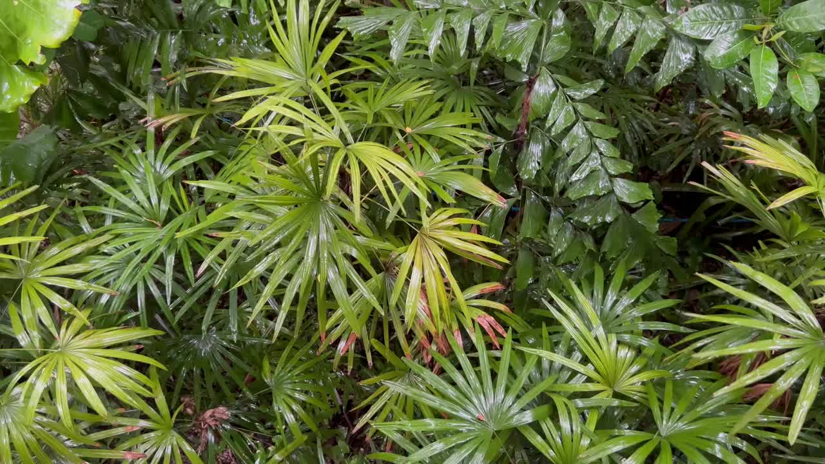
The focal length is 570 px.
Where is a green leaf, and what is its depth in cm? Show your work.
Pixel: (764, 73)
Opposite edges: (763, 46), (764, 106)
Span in the image = √((764 - 763)² + (106 - 46)²) = 60 px
Actual span ≈ 12.0 cm
Depth = focal length · actual span / span in the image = 570 · 12.0 / 60 = 114.0 cm
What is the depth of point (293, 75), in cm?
126.3
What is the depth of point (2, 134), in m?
1.431
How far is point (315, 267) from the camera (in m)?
1.149
